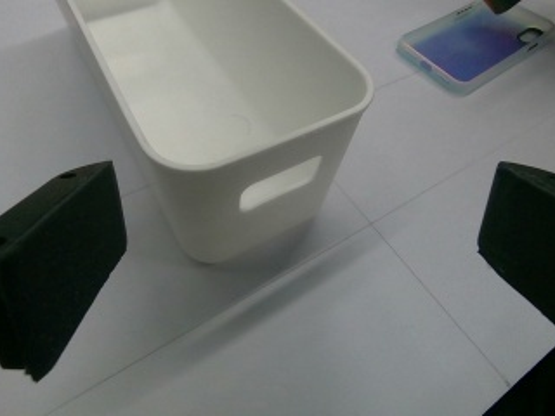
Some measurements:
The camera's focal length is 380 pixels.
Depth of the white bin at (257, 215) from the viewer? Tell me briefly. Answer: Close to 17.9 cm.
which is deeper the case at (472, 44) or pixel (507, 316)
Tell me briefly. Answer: the case at (472, 44)
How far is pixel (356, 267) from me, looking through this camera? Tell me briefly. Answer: 21.4 cm or so.
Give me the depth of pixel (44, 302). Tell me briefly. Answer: Its depth is about 6.5 cm.
